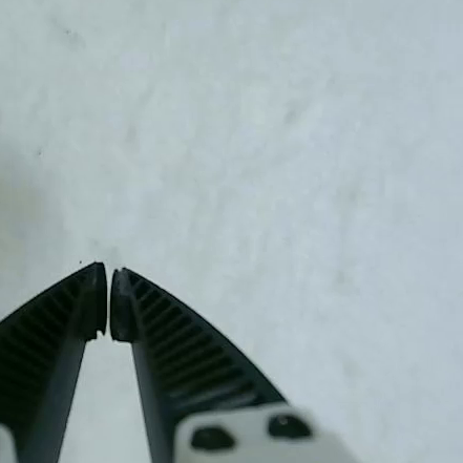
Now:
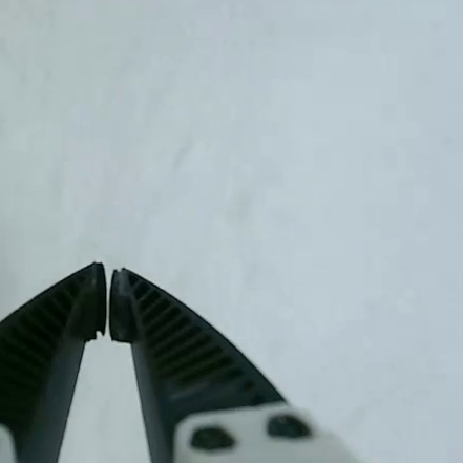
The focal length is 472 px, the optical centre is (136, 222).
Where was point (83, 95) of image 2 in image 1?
[186, 16]
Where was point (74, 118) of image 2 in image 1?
[169, 46]
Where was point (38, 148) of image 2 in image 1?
[118, 80]
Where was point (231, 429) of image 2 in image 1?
on the gripper
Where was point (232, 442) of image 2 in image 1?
on the gripper
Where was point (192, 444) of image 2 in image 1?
on the gripper
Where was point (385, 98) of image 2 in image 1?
out of view
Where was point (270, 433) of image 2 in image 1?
on the gripper
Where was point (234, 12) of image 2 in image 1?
out of view
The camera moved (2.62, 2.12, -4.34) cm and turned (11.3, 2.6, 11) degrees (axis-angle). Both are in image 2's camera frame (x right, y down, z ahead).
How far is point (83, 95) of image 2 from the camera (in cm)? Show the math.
Same point in image 1: (186, 16)
Lens distortion: small
Without the rotation = (186, 16) rotated by (-11.3, -2.6, -11) degrees = (133, 116)
Shift in x = 133 − 83 = 50 px
Pixels from centre = 133 − 136 = -3 px
Depth = (focal length × move right − pixels from centre × move ahead) ÷ shift = (472 × 2.62 − (-3) × (-4.34)) ÷ 50 = (1236.64 − 13.02) ÷ 50 = 1223.62 ÷ 50 = 24.5 cm
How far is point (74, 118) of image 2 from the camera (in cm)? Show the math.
Same point in image 1: (169, 46)
Lens distortion: small
Without the rotation = (169, 46) rotated by (-11.3, -2.6, -11) degrees = (123, 145)
Shift in x = 123 − 74 = 49 px
Pixels from centre = 123 − 136 = -13 px
Depth = (focal length × move right − pixels from centre × move ahead) ÷ shift = (472 × 2.62 − (-13) × (-4.34)) ÷ 49 = (1236.64 − 56.42) ÷ 49 = 1180.22 ÷ 49 = 24.1 cm
